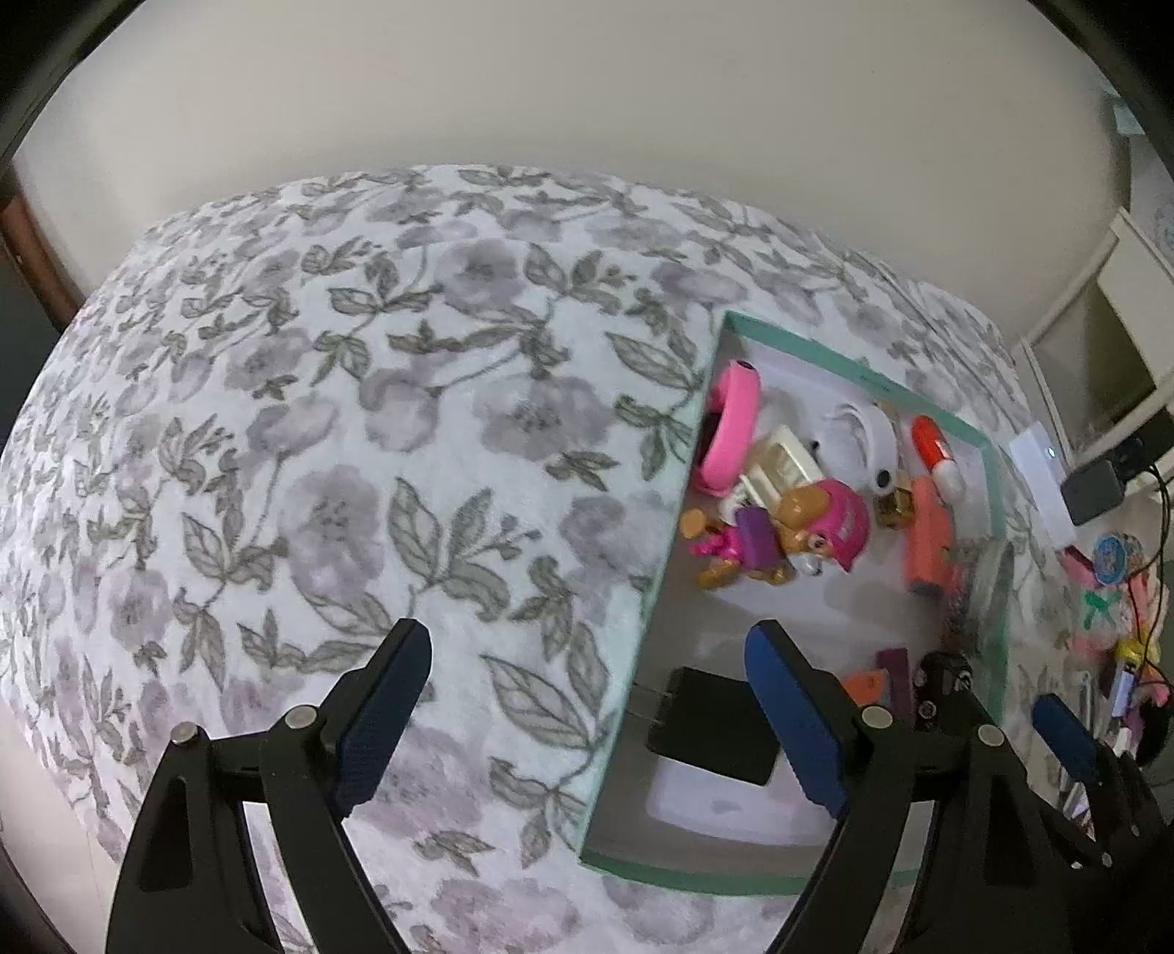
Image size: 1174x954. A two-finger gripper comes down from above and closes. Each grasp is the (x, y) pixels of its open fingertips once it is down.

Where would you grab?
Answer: [[761, 484], [768, 599]]

